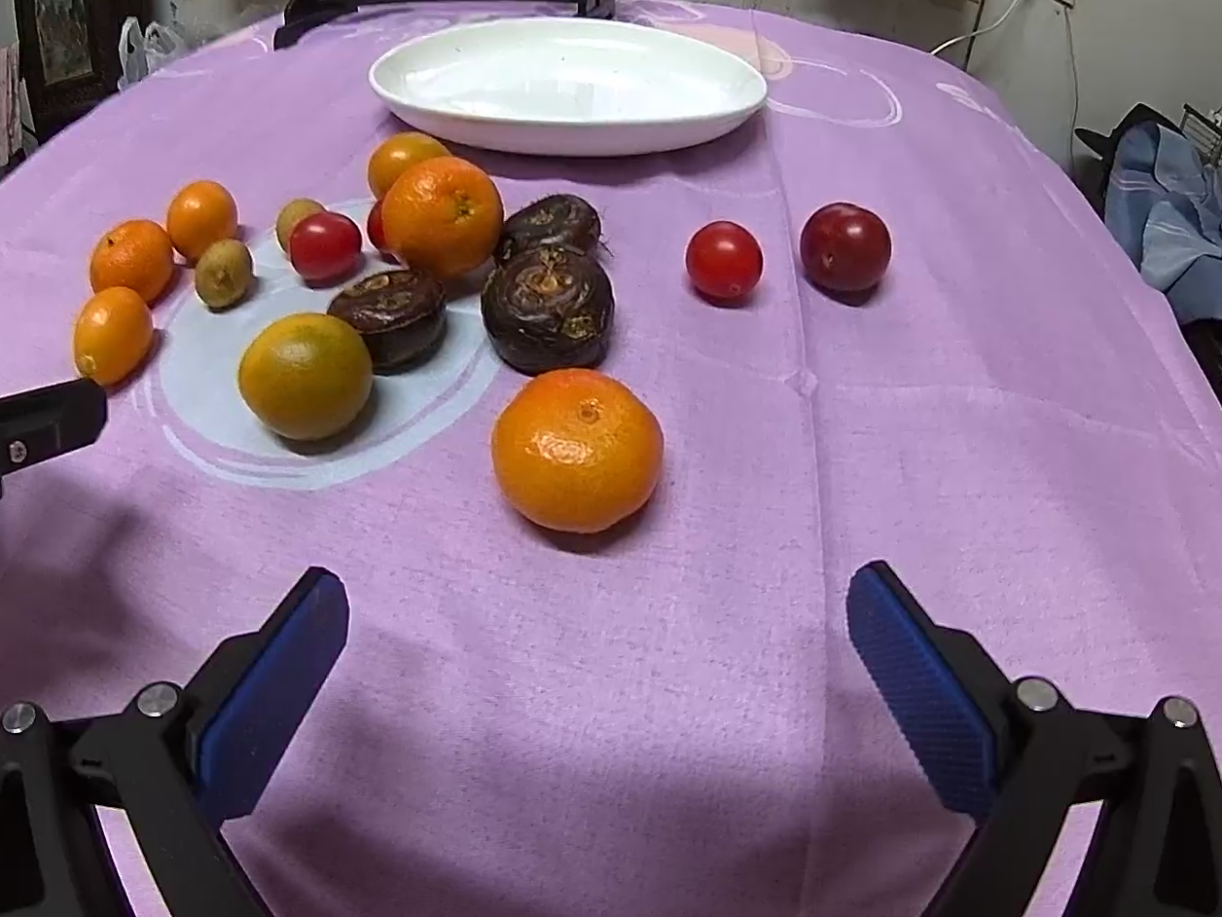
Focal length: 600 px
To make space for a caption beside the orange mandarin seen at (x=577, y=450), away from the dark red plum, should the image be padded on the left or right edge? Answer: left
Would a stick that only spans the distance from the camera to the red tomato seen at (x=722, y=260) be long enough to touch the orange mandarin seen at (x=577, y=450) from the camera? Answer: yes
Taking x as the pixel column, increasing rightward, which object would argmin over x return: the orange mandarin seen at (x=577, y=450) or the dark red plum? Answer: the orange mandarin
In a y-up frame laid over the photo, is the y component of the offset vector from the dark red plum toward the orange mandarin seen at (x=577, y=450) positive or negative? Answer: negative
